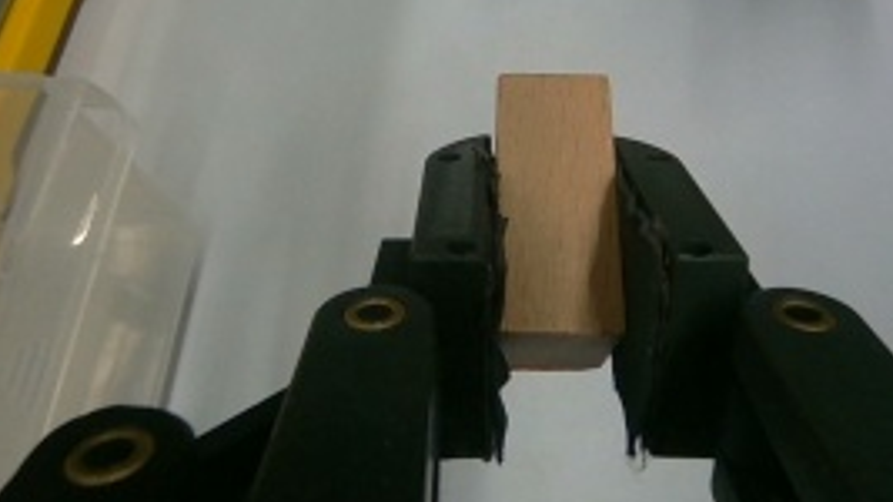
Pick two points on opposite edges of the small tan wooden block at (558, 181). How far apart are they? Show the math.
True span ~ 3.9 cm
Opposite edges: (556, 74), (563, 368)
Apparent span = sqrt((563 - 556)**2 + (368 - 74)**2) = 294 px
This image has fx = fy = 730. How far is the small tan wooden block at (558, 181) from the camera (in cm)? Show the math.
Distance = focal length * true span / apparent span = 730 * 3.9 / 294 = 9.7 cm
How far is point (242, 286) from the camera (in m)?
0.235
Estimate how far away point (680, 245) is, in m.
0.075
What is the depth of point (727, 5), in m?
0.268
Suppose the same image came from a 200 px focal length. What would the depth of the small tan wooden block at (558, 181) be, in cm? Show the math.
Distance = focal length * true span / apparent span = 200 * 3.9 / 294 = 2.7 cm
